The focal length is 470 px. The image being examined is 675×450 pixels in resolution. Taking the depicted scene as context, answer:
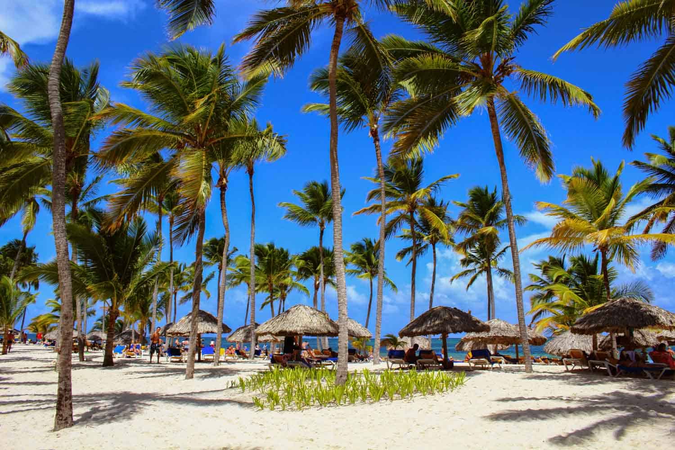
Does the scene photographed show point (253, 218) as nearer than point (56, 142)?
No

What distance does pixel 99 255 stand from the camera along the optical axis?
1703 centimetres

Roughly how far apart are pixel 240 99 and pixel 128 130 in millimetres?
3953

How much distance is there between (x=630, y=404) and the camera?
7301 mm

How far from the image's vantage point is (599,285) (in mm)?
21375

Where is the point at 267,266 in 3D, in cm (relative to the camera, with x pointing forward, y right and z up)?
(3531, -528, -312)

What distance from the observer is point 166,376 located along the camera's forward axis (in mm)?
14336

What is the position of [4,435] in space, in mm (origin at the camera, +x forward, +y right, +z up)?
(6570, -4699, -2977)

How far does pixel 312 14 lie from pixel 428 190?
13431 mm

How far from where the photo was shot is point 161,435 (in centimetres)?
669

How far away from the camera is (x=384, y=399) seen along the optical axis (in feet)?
28.2

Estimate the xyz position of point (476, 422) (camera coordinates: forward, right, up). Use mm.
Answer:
(6672, 1990, -2836)

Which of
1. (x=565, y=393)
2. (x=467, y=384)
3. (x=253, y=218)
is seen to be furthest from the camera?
(x=253, y=218)

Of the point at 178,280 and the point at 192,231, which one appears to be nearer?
the point at 192,231

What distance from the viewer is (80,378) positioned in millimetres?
13547

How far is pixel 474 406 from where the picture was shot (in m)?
7.80

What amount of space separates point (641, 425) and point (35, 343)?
58476 millimetres

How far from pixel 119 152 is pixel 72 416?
270 inches

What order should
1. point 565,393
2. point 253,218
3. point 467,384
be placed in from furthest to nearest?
point 253,218
point 467,384
point 565,393

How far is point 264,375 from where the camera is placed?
1122cm

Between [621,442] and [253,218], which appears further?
[253,218]

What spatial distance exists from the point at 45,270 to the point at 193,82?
889 cm

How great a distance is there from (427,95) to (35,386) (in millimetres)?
13356
